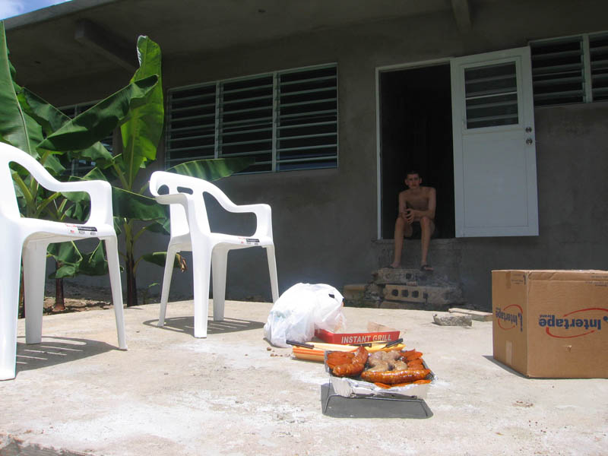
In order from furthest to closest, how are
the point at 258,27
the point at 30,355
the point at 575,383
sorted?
the point at 258,27 → the point at 30,355 → the point at 575,383

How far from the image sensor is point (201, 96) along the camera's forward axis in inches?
257

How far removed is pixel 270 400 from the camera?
1705 millimetres

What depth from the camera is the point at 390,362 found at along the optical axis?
5.93 ft

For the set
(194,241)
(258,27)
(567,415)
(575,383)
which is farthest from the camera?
(258,27)

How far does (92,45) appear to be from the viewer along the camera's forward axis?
569 cm

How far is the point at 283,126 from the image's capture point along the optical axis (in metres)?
6.07

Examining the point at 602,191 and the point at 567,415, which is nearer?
the point at 567,415

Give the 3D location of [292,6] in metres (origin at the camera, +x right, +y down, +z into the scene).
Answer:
(-0.12, -2.33, 5.25)

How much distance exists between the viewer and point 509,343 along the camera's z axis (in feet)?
7.22

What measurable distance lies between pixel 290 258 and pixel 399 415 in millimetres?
4316

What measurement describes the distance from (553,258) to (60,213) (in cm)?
468

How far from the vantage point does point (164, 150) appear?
6625 millimetres

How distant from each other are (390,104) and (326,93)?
4.41 ft

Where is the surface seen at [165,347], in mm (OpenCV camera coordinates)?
(-715, 617, 2576)

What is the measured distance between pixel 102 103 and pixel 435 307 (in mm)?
3421

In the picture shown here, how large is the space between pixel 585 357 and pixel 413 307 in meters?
2.93

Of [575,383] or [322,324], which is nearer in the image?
[575,383]

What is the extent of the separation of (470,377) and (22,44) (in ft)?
21.3

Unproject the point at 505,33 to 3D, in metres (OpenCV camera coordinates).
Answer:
(2.08, -2.00, 5.16)

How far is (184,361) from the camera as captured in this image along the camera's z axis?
89.5 inches

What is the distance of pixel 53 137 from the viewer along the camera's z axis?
3.33 meters

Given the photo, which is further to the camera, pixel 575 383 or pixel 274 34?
pixel 274 34
